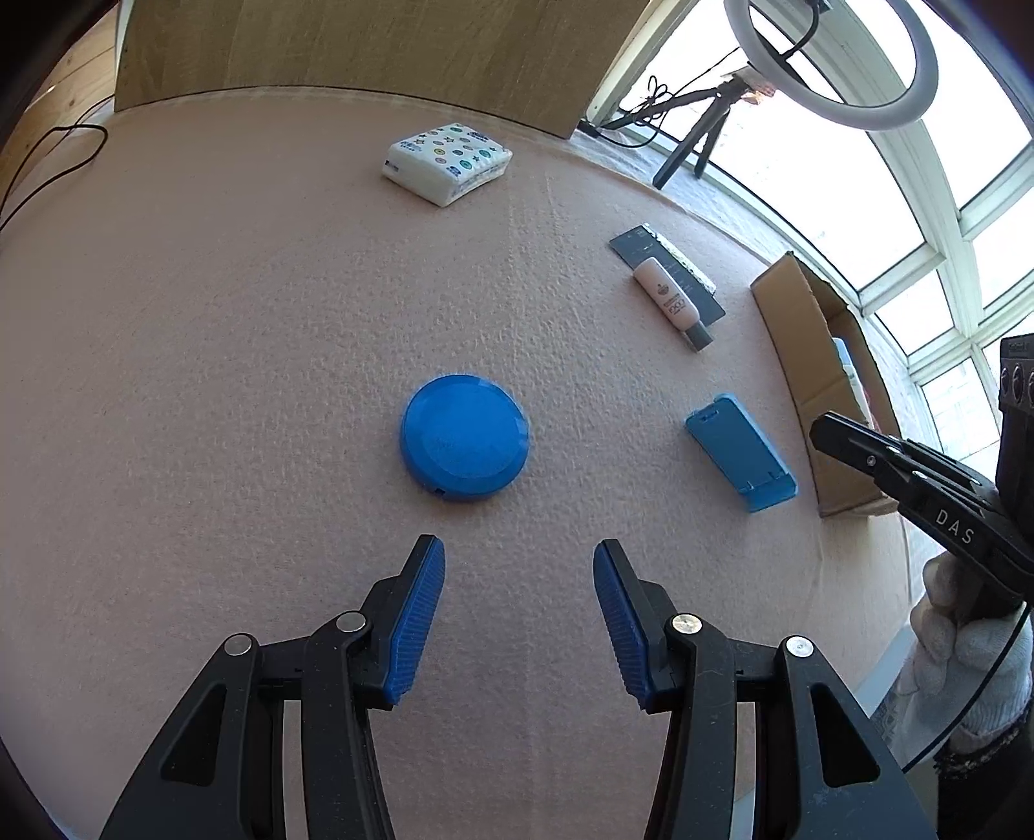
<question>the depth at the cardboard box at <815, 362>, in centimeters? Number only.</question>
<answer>27.3</answer>
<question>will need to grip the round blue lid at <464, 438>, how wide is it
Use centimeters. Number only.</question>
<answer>5.0</answer>
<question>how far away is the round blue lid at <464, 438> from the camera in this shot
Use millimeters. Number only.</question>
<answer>147</answer>
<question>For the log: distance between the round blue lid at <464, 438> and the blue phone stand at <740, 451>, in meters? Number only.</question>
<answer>0.158</answer>
